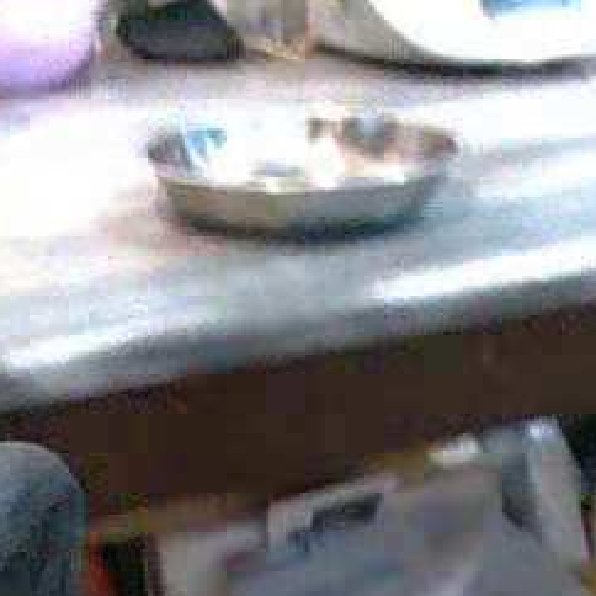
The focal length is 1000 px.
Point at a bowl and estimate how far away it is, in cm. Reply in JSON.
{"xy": [358, 195], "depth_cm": 42.4}
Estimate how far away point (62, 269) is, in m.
0.432
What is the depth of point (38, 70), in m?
0.749
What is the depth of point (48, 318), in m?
0.387
